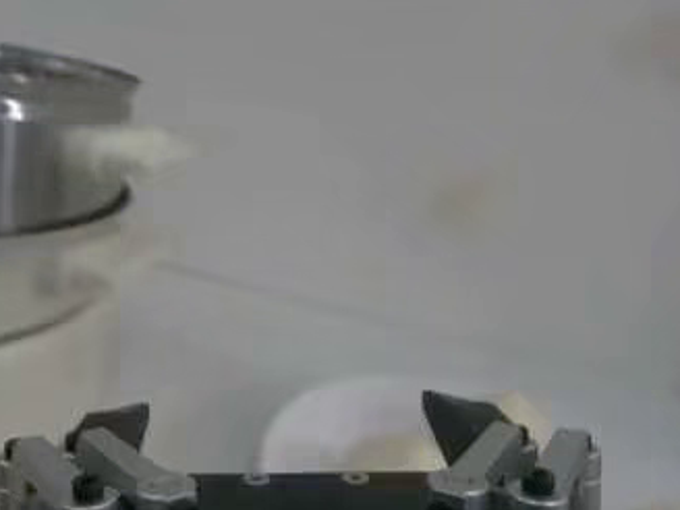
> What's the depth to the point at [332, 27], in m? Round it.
0.65
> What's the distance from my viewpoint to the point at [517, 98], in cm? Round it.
65
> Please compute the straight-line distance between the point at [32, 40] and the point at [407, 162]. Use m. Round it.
0.42
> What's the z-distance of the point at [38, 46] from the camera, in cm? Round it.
69
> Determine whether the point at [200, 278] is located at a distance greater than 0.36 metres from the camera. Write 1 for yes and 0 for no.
1
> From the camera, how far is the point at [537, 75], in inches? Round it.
26
